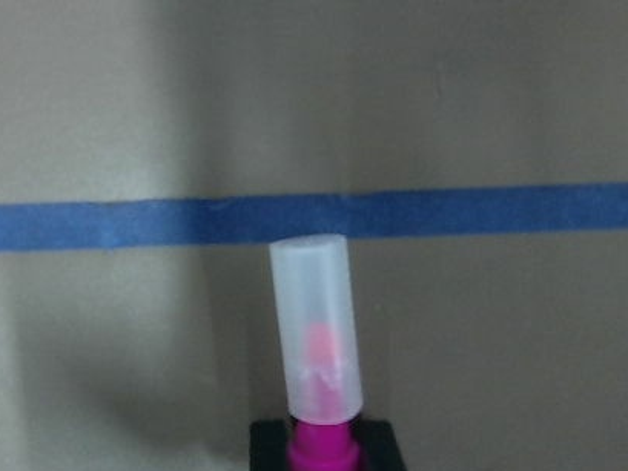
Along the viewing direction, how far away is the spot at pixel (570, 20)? About 15.1 centimetres.
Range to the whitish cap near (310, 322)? About 14.0 centimetres.
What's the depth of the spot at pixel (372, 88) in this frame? About 14.8 centimetres.
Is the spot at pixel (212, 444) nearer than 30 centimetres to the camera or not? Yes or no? Yes.
